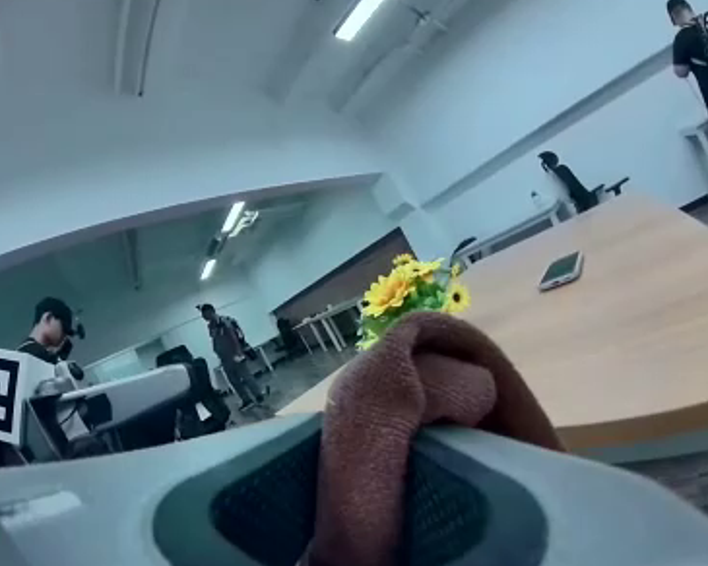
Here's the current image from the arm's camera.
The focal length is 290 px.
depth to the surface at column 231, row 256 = 571.8 cm.
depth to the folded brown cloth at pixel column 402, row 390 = 7.4 cm.
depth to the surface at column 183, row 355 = 237.1 cm.
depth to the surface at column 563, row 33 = 186.5 cm.
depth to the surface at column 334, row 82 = 315.3 cm.
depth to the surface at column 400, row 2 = 221.4 cm.
